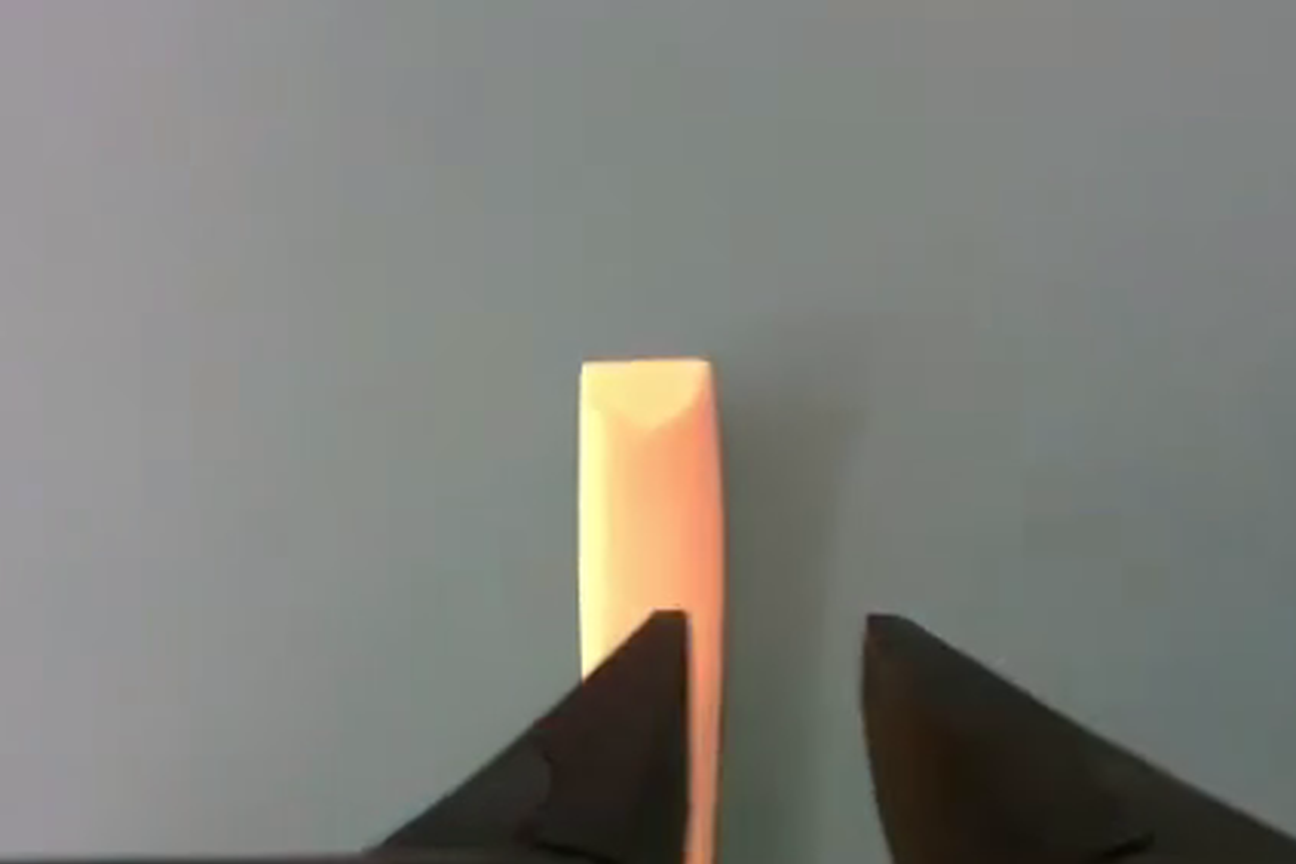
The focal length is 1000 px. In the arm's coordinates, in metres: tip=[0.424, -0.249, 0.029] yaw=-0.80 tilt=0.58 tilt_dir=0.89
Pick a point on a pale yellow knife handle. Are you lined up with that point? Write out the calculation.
Pale yellow knife handle: at (648, 504)
Going straight down, the gripper lands at: (779, 666)
Gap right in the image ≈ -0.017 m
Gap up in the image ≈ 0.020 m
Image right, in the arm's axes = (cos(yaw), sin(yaw)) = (cos(-0.80), sin(-0.80)) = (0.697, -0.717)
Image up, in the arm's axes = (-sin(yaw), cos(yaw)) = (0.717, 0.697)
Move = gap right × image right + gap up × image up = -0.017 × (0.697, -0.717) + 0.020 × (0.717, 0.697) = (0.002, 0.026) m
Target = tip + move = (0.424, -0.249) + (0.002, 0.026) = (0.426, -0.223) m
Distance to move = √(0.002² + 0.026²) = 0.026 m
Lined up (within 0.02 m)? 0.026 ≥ 0.02, so no
